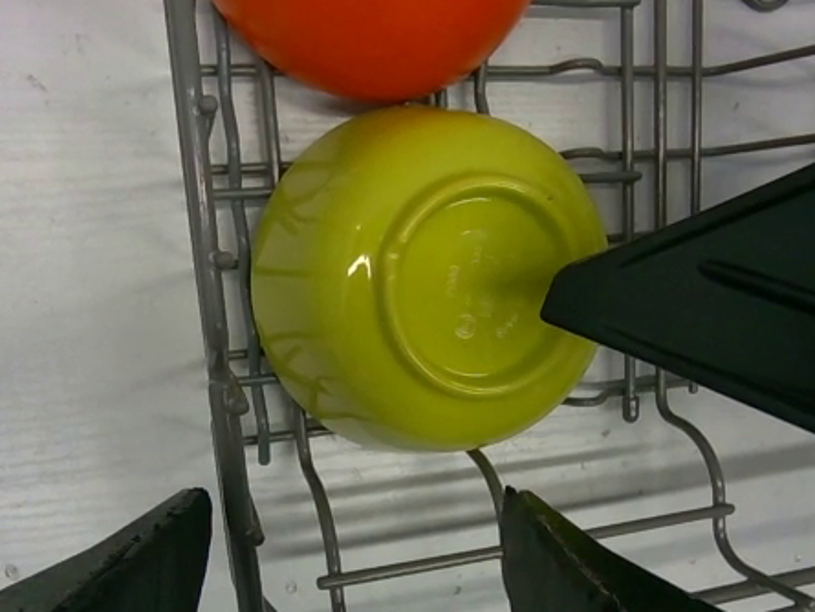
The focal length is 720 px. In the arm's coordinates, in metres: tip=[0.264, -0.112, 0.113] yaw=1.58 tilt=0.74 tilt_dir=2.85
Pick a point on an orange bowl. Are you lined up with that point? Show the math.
Orange bowl: at (363, 33)
Spot straight below the gripper: (282, 444)
Error right in the image: about 0.018 m
Error up in the image: about 0.120 m
Image right, in the arm's axes = (cos(yaw), sin(yaw)) = (cos(1.58), sin(1.58)) = (-0.009, 1.000)
Image up, in the arm's axes = (-sin(yaw), cos(yaw)) = (-1.000, -0.009)
Move = error right * image right + error up * image up = 0.018 * (-0.009, 1.000) + 0.120 * (-1.000, -0.009) = (-0.120, 0.017) m
Target = tip + move = (0.264, -0.112) + (-0.120, 0.017) = (0.144, -0.095) m
Distance to move = sqrt((-0.120)^2 + 0.017^2) = 0.121 m
Lined up (within 0.02 m)? 0.121 >= 0.02, so no
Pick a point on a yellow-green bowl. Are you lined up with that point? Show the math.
Yellow-green bowl: at (416, 235)
Spot straight below the gripper: (282, 444)
Error right in the image: about 0.028 m
Error up in the image: about 0.065 m
Image right, in the arm's axes = (cos(yaw), sin(yaw)) = (cos(1.58), sin(1.58)) = (-0.009, 1.000)
Image up, in the arm's axes = (-sin(yaw), cos(yaw)) = (-1.000, -0.009)
Move = error right * image right + error up * image up = 0.028 * (-0.009, 1.000) + 0.065 * (-1.000, -0.009) = (-0.065, 0.027) m
Target = tip + move = (0.264, -0.112) + (-0.065, 0.027) = (0.199, -0.085) m
Distance to move = sqrt((-0.065)^2 + 0.027^2) = 0.070 m
Lined up (within 0.02 m)? 0.070 >= 0.02, so no
